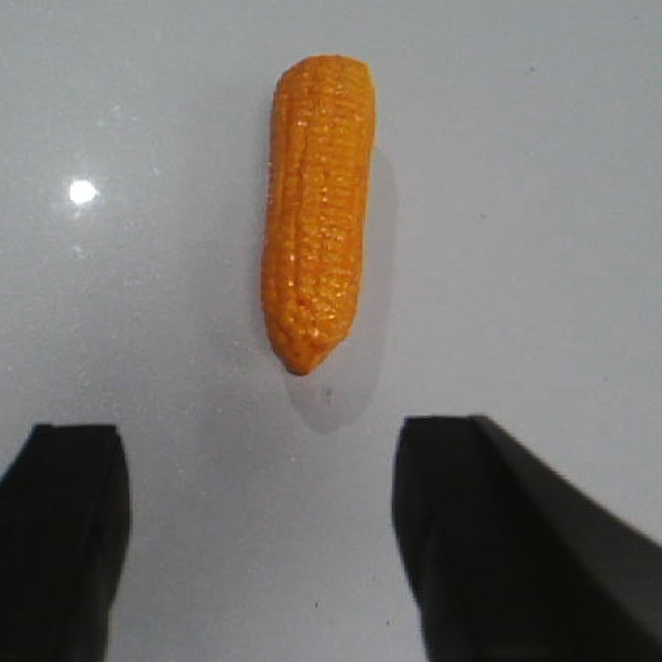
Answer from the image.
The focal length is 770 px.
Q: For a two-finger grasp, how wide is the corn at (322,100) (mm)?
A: Approximately 38 millimeters
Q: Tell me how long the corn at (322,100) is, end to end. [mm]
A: Approximately 131 millimeters
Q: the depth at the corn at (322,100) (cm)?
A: Approximately 30.8 centimeters
